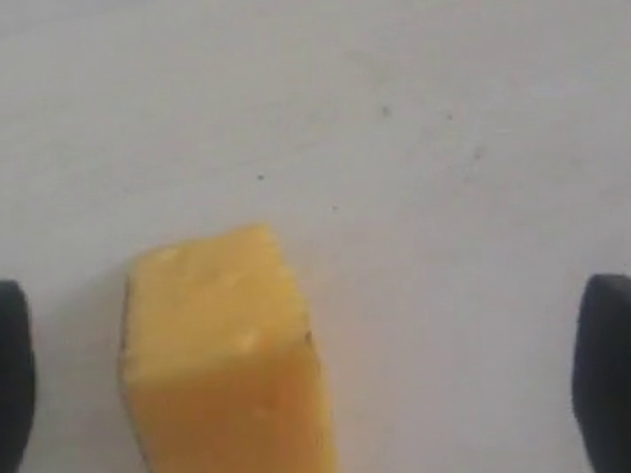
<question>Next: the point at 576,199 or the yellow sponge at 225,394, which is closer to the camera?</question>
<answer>The yellow sponge at 225,394.</answer>
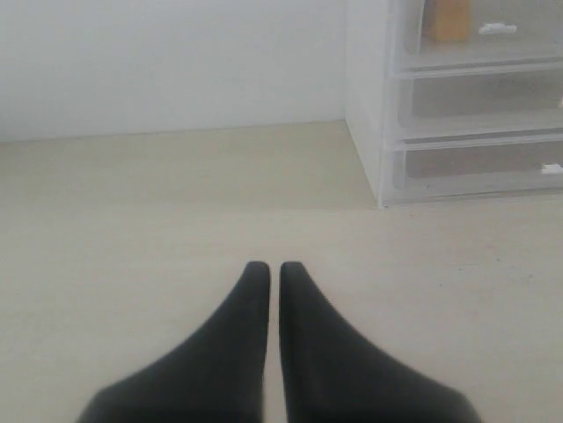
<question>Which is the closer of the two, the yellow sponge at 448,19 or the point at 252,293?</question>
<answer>The point at 252,293.</answer>
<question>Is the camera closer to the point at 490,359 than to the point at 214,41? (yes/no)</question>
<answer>Yes.</answer>
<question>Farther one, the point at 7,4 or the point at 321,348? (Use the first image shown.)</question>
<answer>The point at 7,4.</answer>
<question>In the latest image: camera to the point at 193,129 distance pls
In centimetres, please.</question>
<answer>Approximately 66.8 cm.</answer>
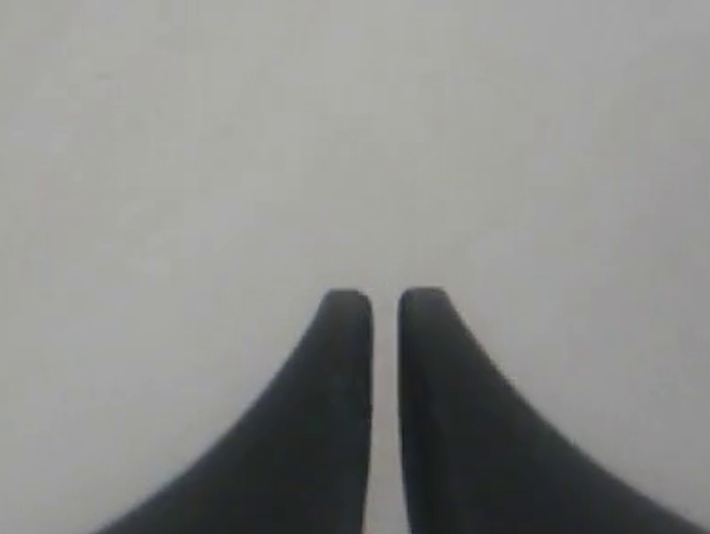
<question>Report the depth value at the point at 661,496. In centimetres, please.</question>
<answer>Approximately 22.3 cm.</answer>
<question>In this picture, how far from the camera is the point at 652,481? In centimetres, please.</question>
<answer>Approximately 22.3 cm.</answer>
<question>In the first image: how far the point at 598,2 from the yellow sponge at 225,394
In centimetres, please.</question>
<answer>Approximately 17.1 cm.</answer>
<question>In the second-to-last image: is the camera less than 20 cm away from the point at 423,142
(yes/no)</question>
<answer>No.</answer>
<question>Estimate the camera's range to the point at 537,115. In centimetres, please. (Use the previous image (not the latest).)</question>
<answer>Approximately 43.1 cm.</answer>
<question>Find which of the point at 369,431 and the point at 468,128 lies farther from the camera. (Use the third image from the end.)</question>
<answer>The point at 468,128.</answer>
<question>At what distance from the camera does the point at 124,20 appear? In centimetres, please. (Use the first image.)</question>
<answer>Approximately 26.7 cm.</answer>
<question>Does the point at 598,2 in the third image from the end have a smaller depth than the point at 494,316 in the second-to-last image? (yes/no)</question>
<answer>Yes.</answer>
